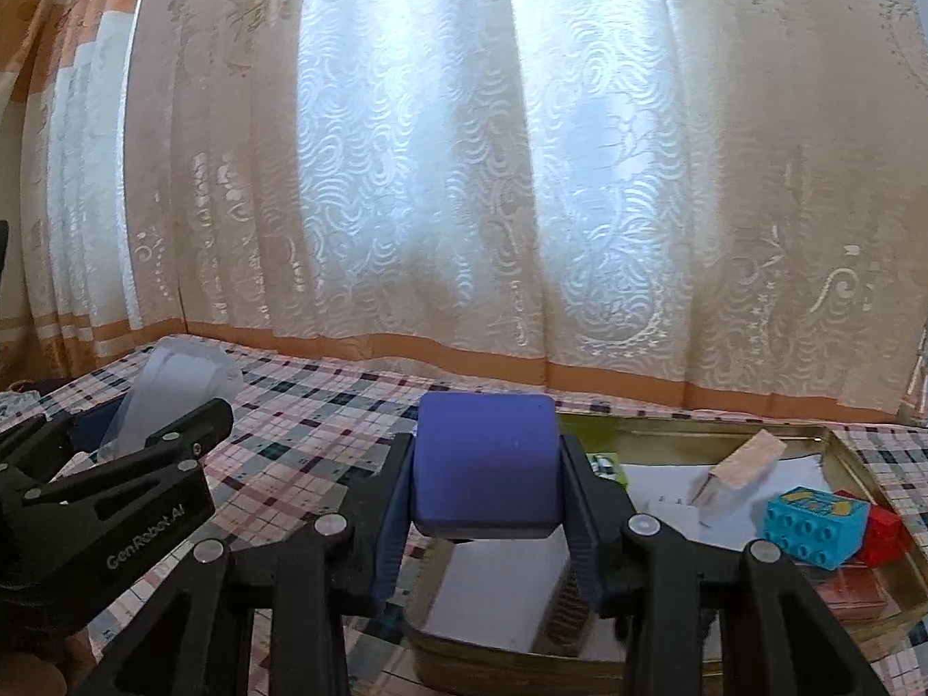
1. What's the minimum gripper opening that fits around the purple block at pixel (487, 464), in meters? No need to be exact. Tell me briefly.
Around 0.04 m across.
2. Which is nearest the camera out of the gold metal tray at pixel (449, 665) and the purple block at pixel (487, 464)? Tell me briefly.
It's the purple block.
